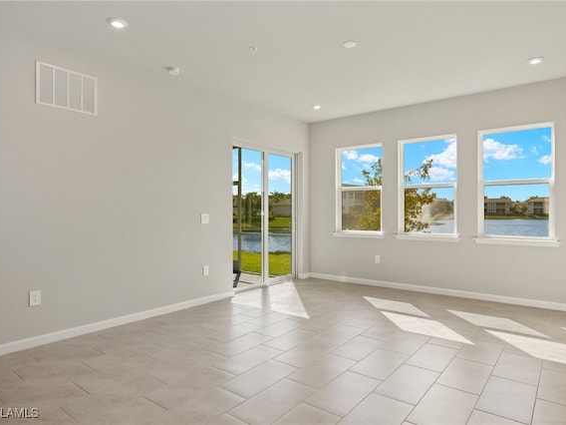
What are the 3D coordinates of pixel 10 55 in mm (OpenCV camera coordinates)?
(-2196, -1265, 3105)

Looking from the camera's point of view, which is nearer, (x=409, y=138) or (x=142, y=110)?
(x=142, y=110)

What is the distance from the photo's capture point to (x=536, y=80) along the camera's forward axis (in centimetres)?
433

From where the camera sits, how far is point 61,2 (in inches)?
108

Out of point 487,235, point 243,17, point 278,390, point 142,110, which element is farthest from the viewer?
point 487,235

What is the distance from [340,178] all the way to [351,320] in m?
2.88

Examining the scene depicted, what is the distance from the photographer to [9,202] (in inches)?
122

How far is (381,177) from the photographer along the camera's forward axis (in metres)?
5.74

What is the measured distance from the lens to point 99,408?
7.32 ft

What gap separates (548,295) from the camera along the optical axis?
435cm

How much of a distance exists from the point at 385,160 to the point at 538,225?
2.13 metres

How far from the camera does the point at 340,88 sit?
15.1 feet

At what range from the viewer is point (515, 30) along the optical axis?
10.3 ft

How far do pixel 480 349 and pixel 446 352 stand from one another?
0.31 m

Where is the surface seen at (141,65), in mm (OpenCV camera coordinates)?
(-1438, -1499, 3908)

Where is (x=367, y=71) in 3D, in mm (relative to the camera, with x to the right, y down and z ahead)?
(898, -1504, 4049)

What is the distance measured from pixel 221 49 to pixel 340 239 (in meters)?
3.60

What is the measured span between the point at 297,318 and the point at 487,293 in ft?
8.32

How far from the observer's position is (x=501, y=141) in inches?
186

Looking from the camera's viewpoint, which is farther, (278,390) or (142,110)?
(142,110)

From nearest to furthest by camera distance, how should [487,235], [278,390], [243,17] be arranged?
[278,390]
[243,17]
[487,235]

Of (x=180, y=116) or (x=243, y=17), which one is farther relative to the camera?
(x=180, y=116)

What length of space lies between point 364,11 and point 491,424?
9.21 feet
